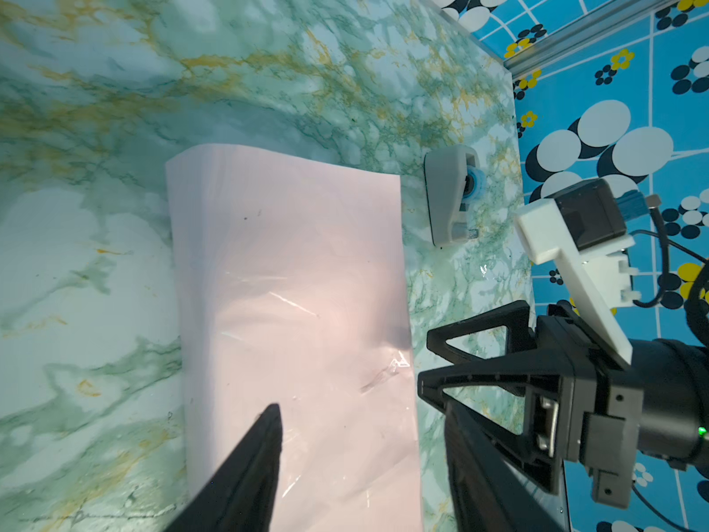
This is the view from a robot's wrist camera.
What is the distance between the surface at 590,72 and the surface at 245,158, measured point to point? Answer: 0.691m
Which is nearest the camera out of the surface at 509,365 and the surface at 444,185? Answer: the surface at 509,365
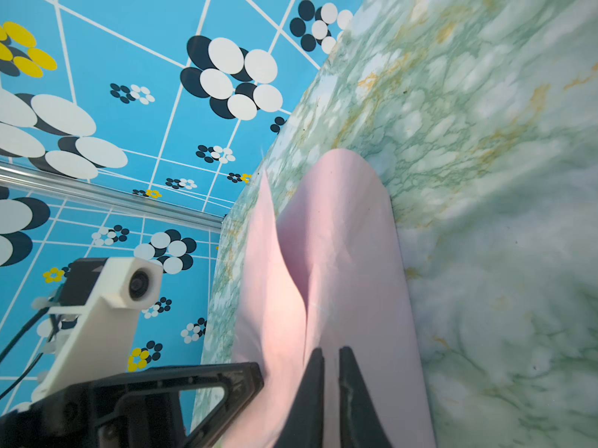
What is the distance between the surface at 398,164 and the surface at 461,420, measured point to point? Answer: 0.159m
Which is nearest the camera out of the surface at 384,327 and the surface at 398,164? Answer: the surface at 384,327
